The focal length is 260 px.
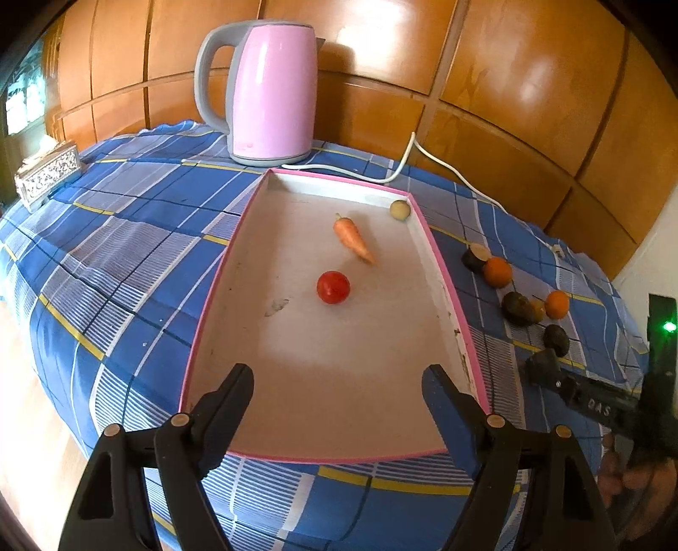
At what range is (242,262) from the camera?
8.51 inches

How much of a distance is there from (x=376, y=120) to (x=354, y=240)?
0.356 metres

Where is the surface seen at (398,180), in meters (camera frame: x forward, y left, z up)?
(0.409, -0.107, 0.197)

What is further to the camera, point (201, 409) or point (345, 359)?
point (345, 359)

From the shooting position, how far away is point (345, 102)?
16.46 inches

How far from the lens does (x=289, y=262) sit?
22.7 centimetres

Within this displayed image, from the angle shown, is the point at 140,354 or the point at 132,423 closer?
the point at 132,423

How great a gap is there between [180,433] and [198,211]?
0.273 metres

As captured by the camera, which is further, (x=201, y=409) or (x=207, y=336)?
(x=207, y=336)

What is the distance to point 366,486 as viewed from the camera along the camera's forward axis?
126mm

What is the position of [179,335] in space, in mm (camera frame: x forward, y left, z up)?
(164, 115, -30)

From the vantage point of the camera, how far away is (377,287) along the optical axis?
23.0 centimetres

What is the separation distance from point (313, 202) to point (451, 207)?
244mm

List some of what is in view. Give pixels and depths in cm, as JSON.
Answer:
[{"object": "pink electric kettle", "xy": [271, 91], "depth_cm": 27.1}, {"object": "shallow pink-rimmed white tray", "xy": [441, 263], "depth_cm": 22.9}, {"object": "small pale potato", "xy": [399, 210], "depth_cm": 30.0}, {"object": "red tomato", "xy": [334, 287], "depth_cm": 19.3}, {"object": "orange carrot", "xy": [354, 238], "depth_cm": 24.7}]

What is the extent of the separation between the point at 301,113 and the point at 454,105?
0.300 m

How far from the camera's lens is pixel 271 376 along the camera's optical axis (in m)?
0.160

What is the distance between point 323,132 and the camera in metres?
0.475

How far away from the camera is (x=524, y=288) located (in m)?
0.301
